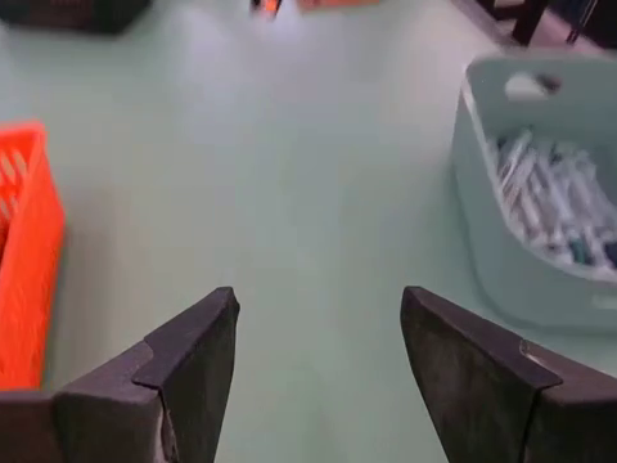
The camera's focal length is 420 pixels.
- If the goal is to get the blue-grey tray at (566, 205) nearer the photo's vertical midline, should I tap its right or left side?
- Right
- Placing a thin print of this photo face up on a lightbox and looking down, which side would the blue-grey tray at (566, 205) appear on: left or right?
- Right
